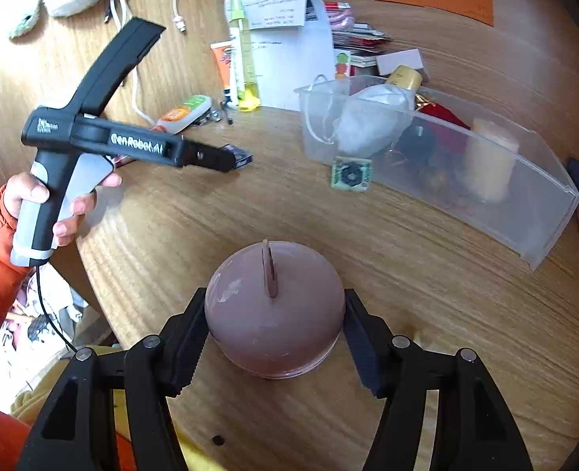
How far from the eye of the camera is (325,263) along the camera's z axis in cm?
10.3

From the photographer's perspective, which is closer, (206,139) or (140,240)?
(140,240)

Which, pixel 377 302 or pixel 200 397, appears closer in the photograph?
pixel 200 397

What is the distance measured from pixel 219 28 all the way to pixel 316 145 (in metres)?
0.362

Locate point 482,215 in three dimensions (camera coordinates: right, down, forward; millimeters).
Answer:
(153, -16, 149)

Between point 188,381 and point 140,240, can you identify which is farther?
point 140,240

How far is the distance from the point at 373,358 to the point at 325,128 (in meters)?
0.191

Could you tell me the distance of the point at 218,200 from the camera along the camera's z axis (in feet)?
0.662

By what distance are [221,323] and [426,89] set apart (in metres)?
0.325

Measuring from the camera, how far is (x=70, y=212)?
0.137 metres

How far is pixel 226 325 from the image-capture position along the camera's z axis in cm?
8.5

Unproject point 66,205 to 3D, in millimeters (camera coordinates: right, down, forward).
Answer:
(-174, -23, 132)

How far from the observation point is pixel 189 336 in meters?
0.079

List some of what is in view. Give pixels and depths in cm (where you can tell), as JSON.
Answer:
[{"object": "pink piggy bank", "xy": [274, 307], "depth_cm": 8.4}, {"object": "bin", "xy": [536, 207]}]

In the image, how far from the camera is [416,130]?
150mm

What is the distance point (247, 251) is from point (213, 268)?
0.057 m

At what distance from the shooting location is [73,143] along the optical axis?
0.102 m

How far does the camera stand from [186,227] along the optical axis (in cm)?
17.9
